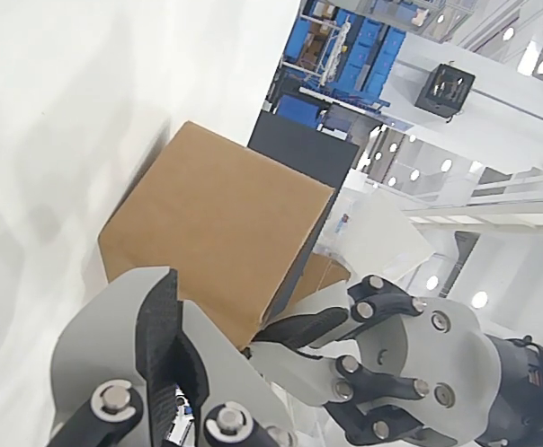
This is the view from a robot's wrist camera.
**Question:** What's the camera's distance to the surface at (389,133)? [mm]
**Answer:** 8201 mm

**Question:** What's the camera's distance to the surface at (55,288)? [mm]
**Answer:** 152 mm

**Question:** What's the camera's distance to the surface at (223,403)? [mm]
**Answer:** 81 mm

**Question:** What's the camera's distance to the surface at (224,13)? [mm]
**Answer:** 265 mm

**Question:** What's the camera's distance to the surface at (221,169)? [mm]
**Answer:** 204 mm

